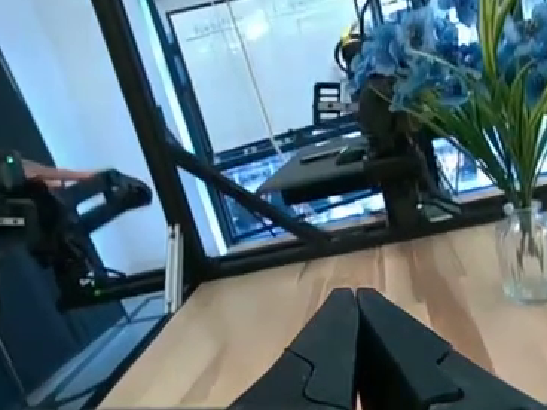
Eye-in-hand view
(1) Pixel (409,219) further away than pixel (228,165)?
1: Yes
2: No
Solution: 2
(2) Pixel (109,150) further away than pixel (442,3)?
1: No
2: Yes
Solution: 2
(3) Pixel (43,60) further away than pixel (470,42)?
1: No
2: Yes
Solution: 2
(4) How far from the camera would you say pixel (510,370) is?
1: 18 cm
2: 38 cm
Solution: 2
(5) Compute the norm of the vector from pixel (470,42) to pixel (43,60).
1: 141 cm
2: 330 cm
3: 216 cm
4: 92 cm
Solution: 2
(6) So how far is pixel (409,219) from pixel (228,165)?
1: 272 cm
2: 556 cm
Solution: 1
